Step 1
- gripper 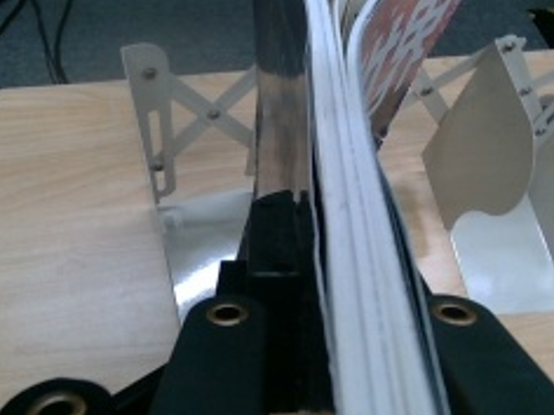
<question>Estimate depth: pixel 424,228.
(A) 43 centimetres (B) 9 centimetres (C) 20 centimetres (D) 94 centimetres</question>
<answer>(A)</answer>
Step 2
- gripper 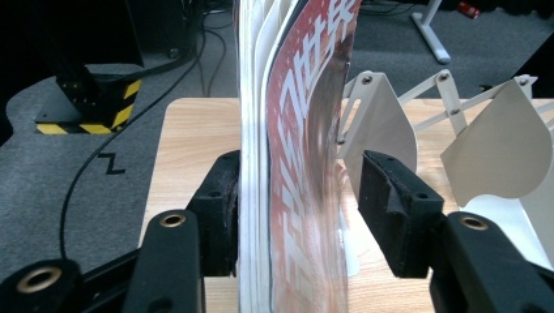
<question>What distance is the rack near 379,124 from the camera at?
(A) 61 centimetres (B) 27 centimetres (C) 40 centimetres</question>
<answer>(B)</answer>
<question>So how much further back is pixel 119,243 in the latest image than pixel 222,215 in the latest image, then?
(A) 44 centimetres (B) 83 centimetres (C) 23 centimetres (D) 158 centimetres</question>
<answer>(B)</answer>
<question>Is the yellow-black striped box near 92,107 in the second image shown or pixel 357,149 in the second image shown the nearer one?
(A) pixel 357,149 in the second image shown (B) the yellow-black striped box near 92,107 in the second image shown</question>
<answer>(A)</answer>
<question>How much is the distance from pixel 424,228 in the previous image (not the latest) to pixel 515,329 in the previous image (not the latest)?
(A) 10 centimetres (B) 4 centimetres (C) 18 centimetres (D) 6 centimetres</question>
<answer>(A)</answer>
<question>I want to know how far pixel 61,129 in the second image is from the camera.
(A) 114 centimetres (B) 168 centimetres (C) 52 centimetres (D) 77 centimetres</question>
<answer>(A)</answer>
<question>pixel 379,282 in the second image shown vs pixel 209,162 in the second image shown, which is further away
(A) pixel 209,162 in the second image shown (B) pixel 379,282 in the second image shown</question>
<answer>(A)</answer>
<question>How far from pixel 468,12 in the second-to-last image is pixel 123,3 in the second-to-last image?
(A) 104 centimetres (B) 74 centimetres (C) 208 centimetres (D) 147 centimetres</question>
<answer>(A)</answer>
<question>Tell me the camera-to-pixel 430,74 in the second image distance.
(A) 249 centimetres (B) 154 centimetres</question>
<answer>(B)</answer>
